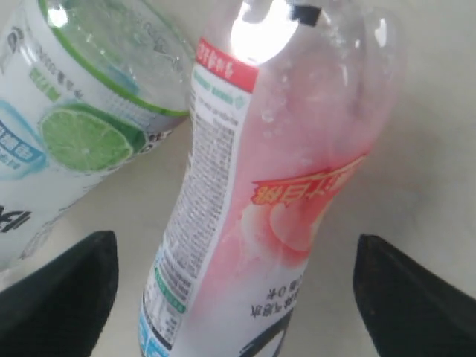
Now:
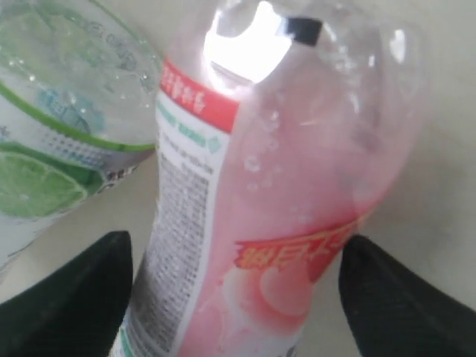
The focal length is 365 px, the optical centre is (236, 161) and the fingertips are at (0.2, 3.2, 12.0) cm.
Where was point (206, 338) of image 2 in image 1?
[226, 265]
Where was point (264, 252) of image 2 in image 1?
[274, 190]
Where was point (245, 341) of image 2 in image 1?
[257, 268]
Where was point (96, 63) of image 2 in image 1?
[139, 45]
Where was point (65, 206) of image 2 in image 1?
[113, 163]
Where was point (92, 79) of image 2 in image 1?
[138, 58]
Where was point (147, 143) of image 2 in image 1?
[182, 110]
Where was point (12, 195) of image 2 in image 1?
[75, 150]
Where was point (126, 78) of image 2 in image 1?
[162, 58]
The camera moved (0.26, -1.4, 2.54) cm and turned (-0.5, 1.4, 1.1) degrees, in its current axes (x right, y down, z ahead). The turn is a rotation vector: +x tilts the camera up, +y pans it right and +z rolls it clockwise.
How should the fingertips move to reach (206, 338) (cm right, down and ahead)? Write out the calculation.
Same point in image 1: (226, 265)
Lens distortion: small
With the camera's turn undone = (226, 265) rotated by (0.5, -1.4, -1.1) degrees = (219, 262)
Parallax in y = 262 - 338 = -76 px
Pixels from centre = 262 - 161 = 101 px
Depth = (focal length * move down - pixels from centre * move ahead) / parallax = (365 * (-1.4) - 101 * 2.54) / (-76) = (-511 - 256.54) / (-76) = -767.54 / (-76) = 10.1 cm
Right of the camera = (x - centre x) * depth / focal length = (206 - 236) * 10.1 / 365 = -0.8 cm
Down from the camera = (y - centre y) * depth / focal length = (338 - 161) * 10.1 / 365 = 4.9 cm
Offset = (right, down, depth) - fingertips = (-0.8, 4.9, 10.1) - (0.2, 3.2, 12.0) = (-1.0, 1.7, -1.9) cm
Between the fingers? yes
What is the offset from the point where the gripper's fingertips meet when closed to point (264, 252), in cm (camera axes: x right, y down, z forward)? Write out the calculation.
Same point in image 1: (274, 190)
Lens distortion: small
With the camera's turn undone = (274, 190) rotated by (0.5, -1.4, -1.1) degrees = (266, 186)
Parallax in y = 186 - 252 = -66 px
Pixels from centre = 186 - 161 = 25 px
Depth = (focal length * move down - pixels from centre * move ahead) / parallax = (365 * (-1.4) - 25 * 2.54) / (-66) = (-511 - 63.5) / (-66) = -574.5 / (-66) = 8.7 cm
Right of the camera = (x - centre x) * depth / focal length = (264 - 236) * 8.7 / 365 = 0.7 cm
Down from the camera = (y - centre y) * depth / focal length = (252 - 161) * 8.7 / 365 = 2.2 cm
Offset = (right, down, depth) - fingertips = (0.7, 2.2, 8.7) - (0.2, 3.2, 12.0) = (0.5, -1.0, -3.3) cm
Between the fingers? no
